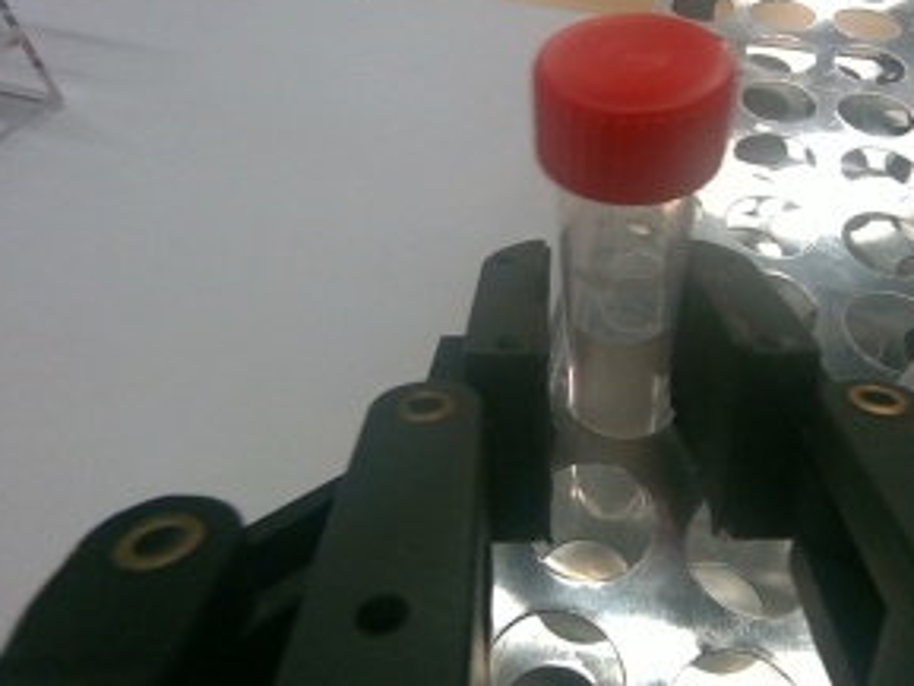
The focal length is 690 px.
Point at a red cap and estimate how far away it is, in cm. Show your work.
Location: (634, 71)
Edges: (536, 109), (728, 109)
Size in pixels = 728 - 536 = 192 px
Physical size ~ 1.7 cm
Depth = focal length * physical size / size in pixels = 690 * 1.7 / 192 = 6.1 cm
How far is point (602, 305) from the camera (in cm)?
7.9
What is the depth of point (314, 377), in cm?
20.4
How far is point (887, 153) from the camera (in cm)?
16.0
